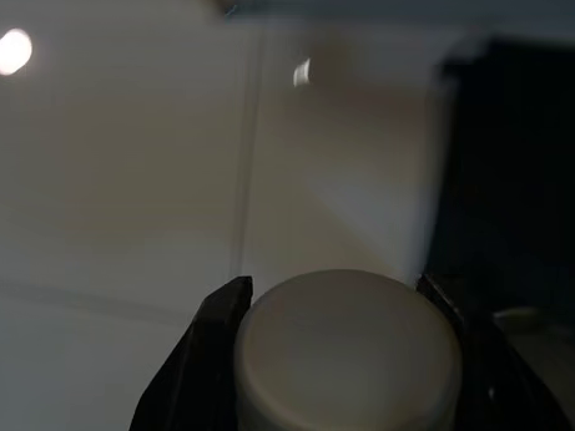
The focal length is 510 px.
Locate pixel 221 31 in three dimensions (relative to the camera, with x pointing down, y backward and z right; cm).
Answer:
(-21.3, -60.1, -7.6)

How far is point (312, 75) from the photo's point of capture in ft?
1.95

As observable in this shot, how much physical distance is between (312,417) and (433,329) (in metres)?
0.03

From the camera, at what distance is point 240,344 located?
0.08 meters

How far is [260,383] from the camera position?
0.242 ft

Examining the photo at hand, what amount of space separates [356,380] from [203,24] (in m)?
0.59

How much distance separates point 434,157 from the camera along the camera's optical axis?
0.59m

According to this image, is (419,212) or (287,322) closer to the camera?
(287,322)

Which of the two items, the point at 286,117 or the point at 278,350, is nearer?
the point at 278,350

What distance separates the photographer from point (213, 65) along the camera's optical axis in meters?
0.61

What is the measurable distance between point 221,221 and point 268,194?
6.8 centimetres

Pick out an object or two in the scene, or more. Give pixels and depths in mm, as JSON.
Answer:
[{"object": "white-capped bottle", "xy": [346, 375], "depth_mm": 72}]

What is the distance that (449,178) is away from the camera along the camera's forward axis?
0.59 metres

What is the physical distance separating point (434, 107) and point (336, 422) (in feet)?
1.83

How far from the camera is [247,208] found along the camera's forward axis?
0.63 m

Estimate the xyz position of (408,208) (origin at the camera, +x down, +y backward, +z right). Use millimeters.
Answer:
(-8, -597, 143)

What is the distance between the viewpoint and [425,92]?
578 mm

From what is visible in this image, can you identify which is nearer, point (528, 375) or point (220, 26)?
point (528, 375)
